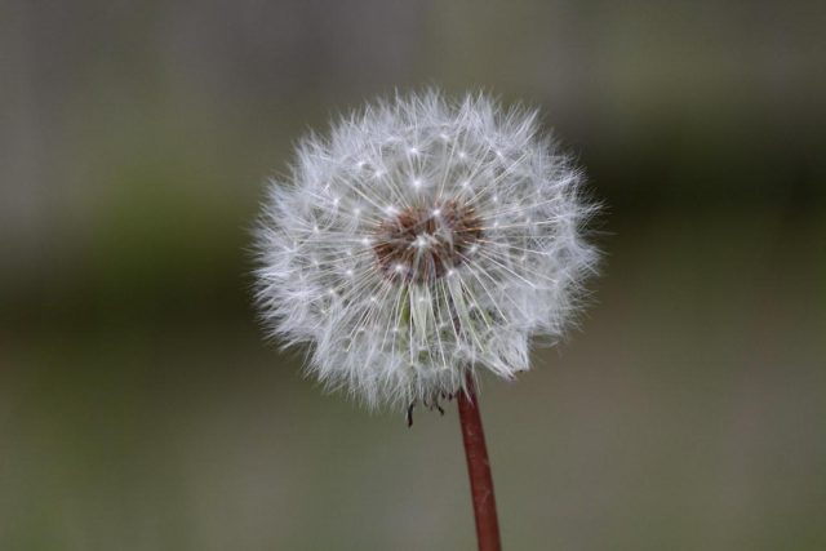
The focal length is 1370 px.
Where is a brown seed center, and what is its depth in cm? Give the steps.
Position in the image: (426, 241)
Edge pixels: (377, 258), (480, 221)
Span in the image = √((480 - 377)² + (258 - 221)²) = 109 px
Physical span ≈ 1.3 cm
Distance = focal length · physical span / span in the image = 1370 · 1.3 / 109 = 16.3 cm
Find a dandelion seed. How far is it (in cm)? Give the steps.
Position in the image: (422, 248)
Edge pixels: (265, 318), (580, 178)
Span in the image = √((580 - 265)² + (318 - 178)²) = 345 px
Physical span ≈ 4.2 cm
Distance = focal length · physical span / span in the image = 1370 · 4.2 / 345 = 16.7 cm
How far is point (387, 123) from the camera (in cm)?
17.5
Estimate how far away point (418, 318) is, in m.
0.16
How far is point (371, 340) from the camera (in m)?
0.17
